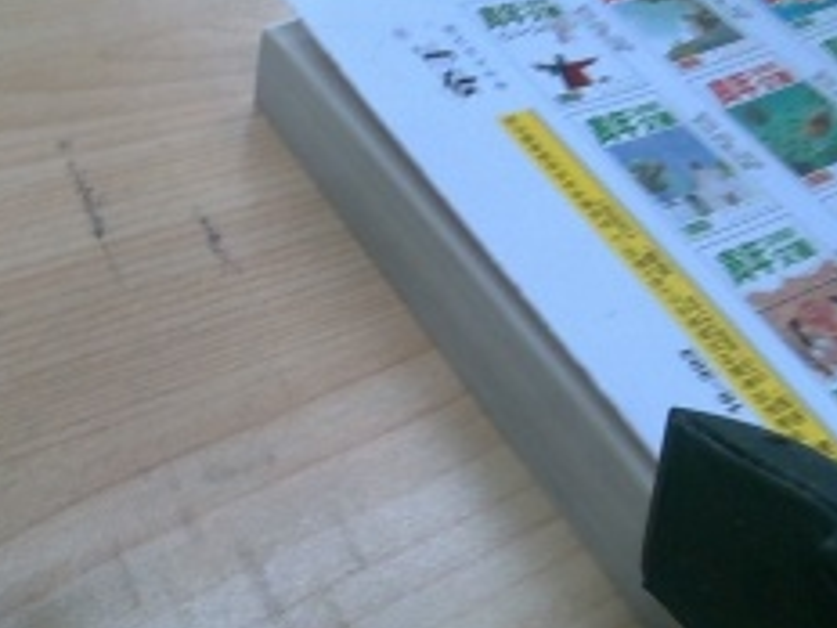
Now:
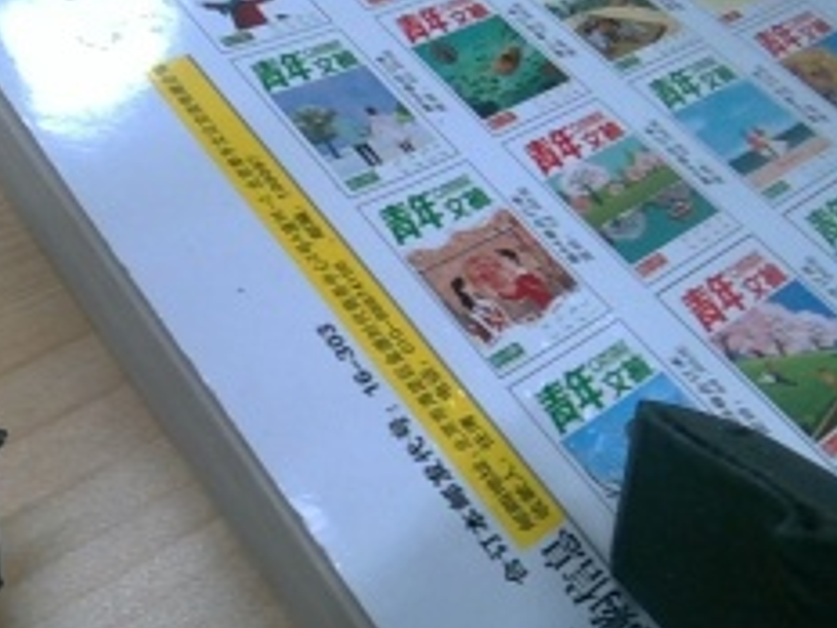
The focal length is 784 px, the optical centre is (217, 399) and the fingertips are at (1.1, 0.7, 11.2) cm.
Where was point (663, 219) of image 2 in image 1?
out of view
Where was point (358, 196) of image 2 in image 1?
[695, 241]
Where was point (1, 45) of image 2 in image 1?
[375, 92]
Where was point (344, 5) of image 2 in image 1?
[659, 69]
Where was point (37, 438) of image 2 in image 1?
[395, 436]
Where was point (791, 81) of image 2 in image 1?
out of view
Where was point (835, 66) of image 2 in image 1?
out of view
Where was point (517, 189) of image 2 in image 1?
out of view
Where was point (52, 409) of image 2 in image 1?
[407, 412]
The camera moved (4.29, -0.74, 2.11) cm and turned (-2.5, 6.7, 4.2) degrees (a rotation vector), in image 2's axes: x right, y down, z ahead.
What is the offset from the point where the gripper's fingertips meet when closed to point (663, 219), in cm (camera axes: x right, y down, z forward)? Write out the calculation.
In image 1: out of view, so can't triangulate
Depth ≈ 12.8 cm
Right of the camera = (x - centre x) * depth / focal length = (663 - 217) * 12.8 / 784 = 7.3 cm
Down from the camera = (y - centre y) * depth / focal length = (219 - 399) * 12.8 / 784 = -2.9 cm
Offset = (right, down, depth) - fingertips = (7.3, -2.9, 12.8) - (1.1, 0.7, 11.2) = (6.2, -3.6, 1.6) cm
Would closing now pinch that exact spot? no
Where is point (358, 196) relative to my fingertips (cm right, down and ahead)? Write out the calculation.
In image 1: (695, 241)
Lens distortion: small
Corrected for the turn = (695, 241) rotated by (2.5, -6.7, -4.2) degrees = (568, 186)
Shift in x = 568 - 358 = 210 px
Pixels from centre = 568 - 217 = 351 px
Depth = (focal length * move right - pixels from centre * move ahead) / shift = (784 * 4.29 - 351 * 2.11) / 210 = (3363.36 - 740.61) / 210 = 2622.75 / 210 = 12.5 cm
Right of the camera = (x - centre x) * depth / focal length = (358 - 217) * 12.5 / 784 = 2.2 cm
Down from the camera = (y - centre y) * depth / focal length = (196 - 399) * 12.5 / 784 = -3.2 cm
Offset = (right, down, depth) - fingertips = (2.2, -3.2, 12.5) - (1.1, 0.7, 11.2) = (1.1, -3.9, 1.3) cm
Would closing now pinch that exact spot? no
